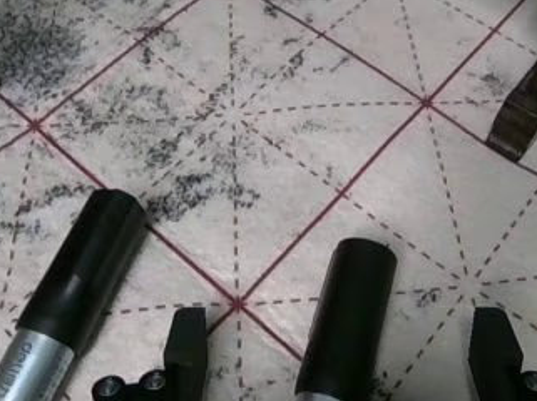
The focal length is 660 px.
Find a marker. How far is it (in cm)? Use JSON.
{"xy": [62, 316], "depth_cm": 17.9}
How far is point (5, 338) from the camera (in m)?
0.191
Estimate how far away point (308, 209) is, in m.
0.217
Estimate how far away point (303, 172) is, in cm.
22.6
